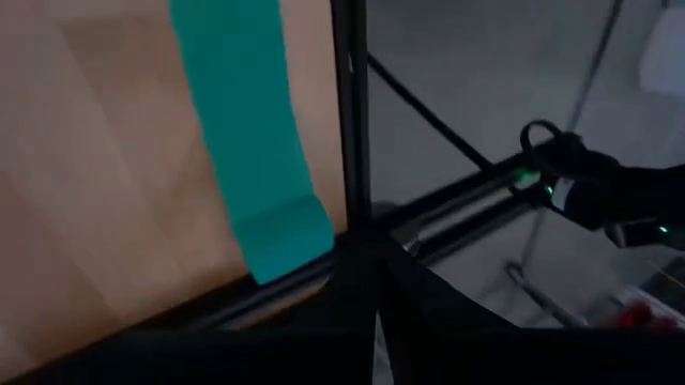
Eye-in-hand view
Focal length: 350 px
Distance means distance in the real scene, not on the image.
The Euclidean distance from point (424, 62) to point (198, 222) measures 1131 mm.
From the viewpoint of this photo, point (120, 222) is 179 mm away.
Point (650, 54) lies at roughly 1904 mm from the camera.
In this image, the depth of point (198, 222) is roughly 203 mm.
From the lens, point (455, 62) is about 1241 mm away.
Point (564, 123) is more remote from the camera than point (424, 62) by 699 mm.
